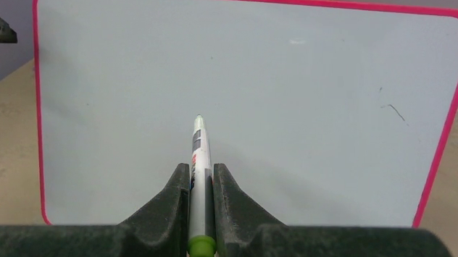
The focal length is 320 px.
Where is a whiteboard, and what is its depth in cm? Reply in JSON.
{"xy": [320, 82], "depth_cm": 28.1}
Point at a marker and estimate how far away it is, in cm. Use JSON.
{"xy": [201, 244], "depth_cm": 9.6}
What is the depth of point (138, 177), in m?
0.34
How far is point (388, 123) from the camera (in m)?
0.28
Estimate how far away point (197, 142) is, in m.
0.18
